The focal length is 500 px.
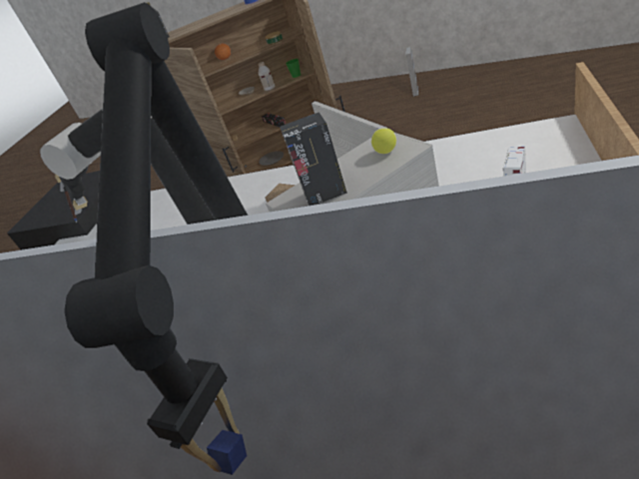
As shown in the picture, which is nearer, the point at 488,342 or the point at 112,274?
the point at 112,274

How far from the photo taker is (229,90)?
268.1 cm

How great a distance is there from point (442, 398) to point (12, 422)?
1.075 metres

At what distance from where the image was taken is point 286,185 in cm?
172.3

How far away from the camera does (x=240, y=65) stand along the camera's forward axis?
264.1 centimetres

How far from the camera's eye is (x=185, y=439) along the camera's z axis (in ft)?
1.845

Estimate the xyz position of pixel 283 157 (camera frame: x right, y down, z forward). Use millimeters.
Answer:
(-212, -479, 2869)

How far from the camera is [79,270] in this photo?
2.743 ft

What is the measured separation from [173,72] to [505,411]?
197.9cm

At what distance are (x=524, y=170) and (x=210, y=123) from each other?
4.924 ft

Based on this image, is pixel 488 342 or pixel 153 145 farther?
pixel 153 145

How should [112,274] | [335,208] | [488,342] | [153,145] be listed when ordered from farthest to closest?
1. [153,145]
2. [488,342]
3. [335,208]
4. [112,274]

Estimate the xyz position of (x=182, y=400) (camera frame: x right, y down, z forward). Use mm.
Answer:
(-159, 186, 572)

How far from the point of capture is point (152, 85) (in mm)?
670

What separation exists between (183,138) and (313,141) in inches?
12.04

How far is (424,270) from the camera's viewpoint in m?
0.725

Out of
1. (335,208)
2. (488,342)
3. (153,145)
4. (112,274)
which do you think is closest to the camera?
(112,274)

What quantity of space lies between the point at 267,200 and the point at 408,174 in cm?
71.3

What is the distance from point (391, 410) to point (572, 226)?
20.27 inches

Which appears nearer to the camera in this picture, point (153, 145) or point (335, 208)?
point (335, 208)

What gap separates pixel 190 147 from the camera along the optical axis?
0.746 metres

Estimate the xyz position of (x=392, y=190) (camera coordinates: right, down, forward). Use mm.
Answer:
(161, -109, 1089)

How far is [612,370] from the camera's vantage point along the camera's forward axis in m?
0.804
